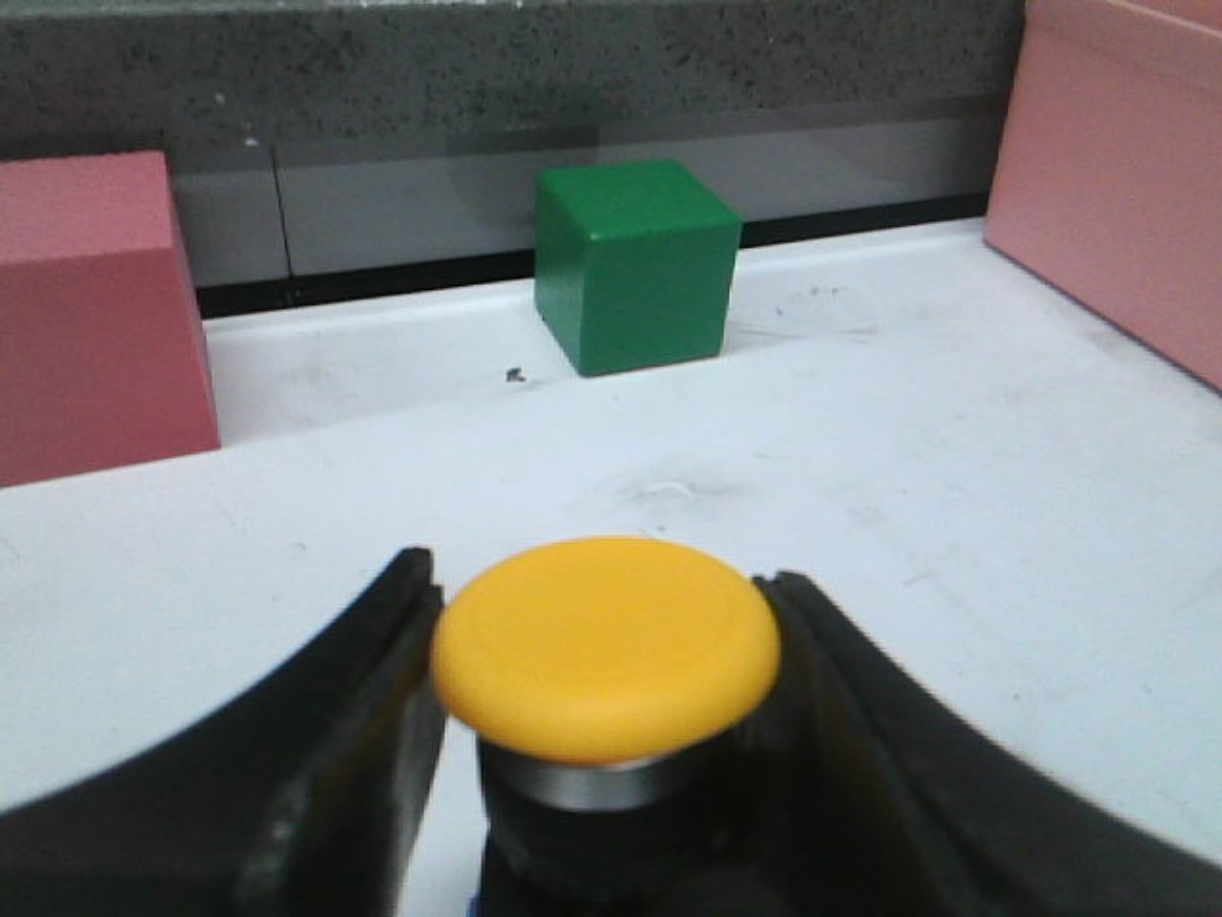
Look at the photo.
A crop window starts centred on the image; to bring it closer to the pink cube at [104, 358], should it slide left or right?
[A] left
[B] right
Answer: A
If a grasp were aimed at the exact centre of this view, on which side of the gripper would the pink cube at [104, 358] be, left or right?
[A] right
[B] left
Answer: B
